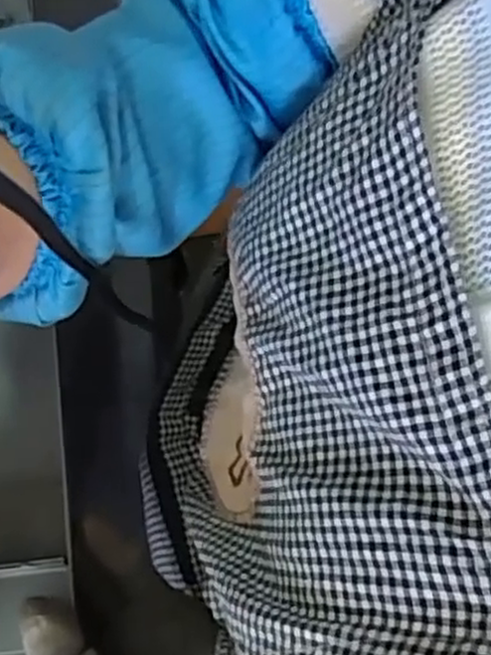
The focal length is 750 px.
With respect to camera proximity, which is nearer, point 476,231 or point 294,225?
point 476,231

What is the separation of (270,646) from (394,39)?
0.191 metres

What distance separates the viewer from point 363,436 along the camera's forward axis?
23.7 centimetres

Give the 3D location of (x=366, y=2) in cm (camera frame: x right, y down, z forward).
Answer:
(4.2, -11.4, 27.1)

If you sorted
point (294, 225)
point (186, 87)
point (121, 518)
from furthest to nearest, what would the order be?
point (121, 518) > point (186, 87) > point (294, 225)

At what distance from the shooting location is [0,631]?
330 mm

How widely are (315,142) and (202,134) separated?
0.072 metres

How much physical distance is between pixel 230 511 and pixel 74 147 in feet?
0.519

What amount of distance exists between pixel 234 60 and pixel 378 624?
218mm

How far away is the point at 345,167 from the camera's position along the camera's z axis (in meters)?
0.242

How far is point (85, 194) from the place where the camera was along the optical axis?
9.76 inches

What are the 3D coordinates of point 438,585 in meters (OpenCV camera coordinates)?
(0.050, 0.068, 0.205)

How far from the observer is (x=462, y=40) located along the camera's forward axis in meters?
0.217

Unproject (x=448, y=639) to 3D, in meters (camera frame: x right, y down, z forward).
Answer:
(0.051, 0.079, 0.200)

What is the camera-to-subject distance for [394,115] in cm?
22.5

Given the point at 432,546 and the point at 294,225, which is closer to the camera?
the point at 432,546

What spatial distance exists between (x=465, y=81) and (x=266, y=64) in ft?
0.360

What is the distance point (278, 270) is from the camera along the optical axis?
0.262m

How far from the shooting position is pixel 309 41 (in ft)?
0.991

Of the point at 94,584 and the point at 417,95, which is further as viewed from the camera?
the point at 94,584

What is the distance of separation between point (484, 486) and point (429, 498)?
0.019m

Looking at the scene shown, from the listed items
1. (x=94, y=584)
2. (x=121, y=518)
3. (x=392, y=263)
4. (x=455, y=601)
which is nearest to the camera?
(x=455, y=601)

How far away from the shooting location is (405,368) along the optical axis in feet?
0.719
